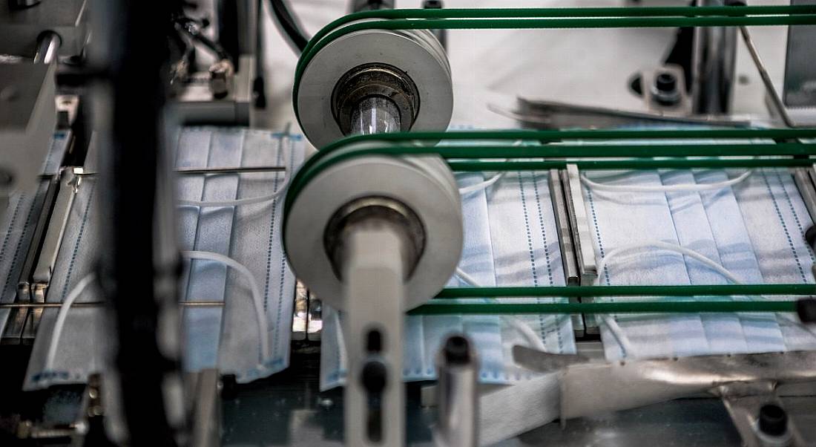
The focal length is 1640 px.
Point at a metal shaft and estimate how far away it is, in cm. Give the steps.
Pixel: (766, 79)
Opposite edges: (741, 26), (790, 127)
Size in the image = sqrt((790 - 741)**2 + (127 - 26)**2) = 112 px
Physical size ~ 5.1 cm
Distance from the camera = focal length * physical size / size in the image = 1640 * 5.1 / 112 = 74.7 cm
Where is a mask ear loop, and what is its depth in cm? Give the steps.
Pixel: (188, 256)
Opposite edges: (57, 318), (260, 293)
Size in the image = sqrt((260 - 57)**2 + (318 - 293)**2) = 205 px
Physical size ~ 7.9 cm
Distance from the camera = focal length * physical size / size in the image = 1640 * 7.9 / 205 = 63.2 cm
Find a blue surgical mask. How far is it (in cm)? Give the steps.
Pixel: (199, 277)
Opposite edges: (27, 387), (302, 162)
Size in the image = sqrt((302 - 27)**2 + (387 - 162)**2) = 355 px
Physical size ~ 14.4 cm
Distance from the camera = focal length * physical size / size in the image = 1640 * 14.4 / 355 = 66.5 cm
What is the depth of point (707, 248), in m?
0.679
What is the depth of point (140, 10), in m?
0.482
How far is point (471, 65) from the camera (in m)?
0.912
